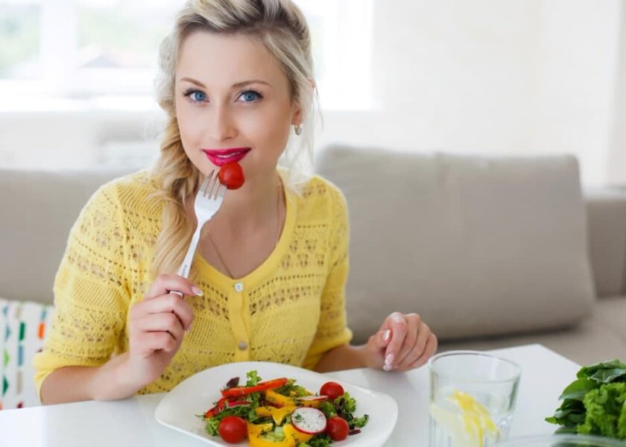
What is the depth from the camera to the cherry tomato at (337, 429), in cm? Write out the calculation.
Opposite edges: (337, 416), (337, 441)
Physical size across the line of sight ~ 3.2 cm
Apparent size = 441 - 416 = 25 px
Focal length ~ 800 px
Distance = focal length * physical size / apparent size = 800 * 3.2 / 25 = 102.4 cm
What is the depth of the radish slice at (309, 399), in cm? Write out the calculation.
Opposite edges: (295, 399), (328, 397)
Physical size across the line of sight ~ 4.3 cm
Apparent size = sqrt((328 - 295)**2 + (399 - 397)**2) = 33 px
Distance = focal length * physical size / apparent size = 800 * 4.3 / 33 = 104.2 cm
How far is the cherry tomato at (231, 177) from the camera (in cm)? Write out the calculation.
Opposite edges: (231, 161), (231, 190)
Physical size across the line of sight ~ 4.3 cm
Apparent size = 190 - 161 = 29 px
Distance = focal length * physical size / apparent size = 800 * 4.3 / 29 = 118.6 cm
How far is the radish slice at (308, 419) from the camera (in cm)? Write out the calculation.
Opposite edges: (291, 420), (326, 420)
Physical size across the line of sight ~ 4.4 cm
Apparent size = 326 - 291 = 35 px
Distance = focal length * physical size / apparent size = 800 * 4.4 / 35 = 100.6 cm
